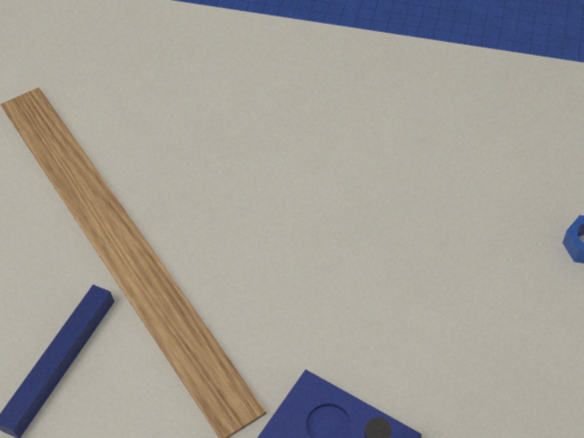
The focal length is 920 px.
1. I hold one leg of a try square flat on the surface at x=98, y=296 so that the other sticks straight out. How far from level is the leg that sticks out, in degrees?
Around 90 deg
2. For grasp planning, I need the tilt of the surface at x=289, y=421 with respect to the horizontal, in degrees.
Around 0 deg
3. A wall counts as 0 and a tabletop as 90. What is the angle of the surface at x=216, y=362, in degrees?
Around 90 deg
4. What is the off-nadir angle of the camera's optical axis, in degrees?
Around 36 deg
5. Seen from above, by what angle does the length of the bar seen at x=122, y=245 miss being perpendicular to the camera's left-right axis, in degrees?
Around 29 deg
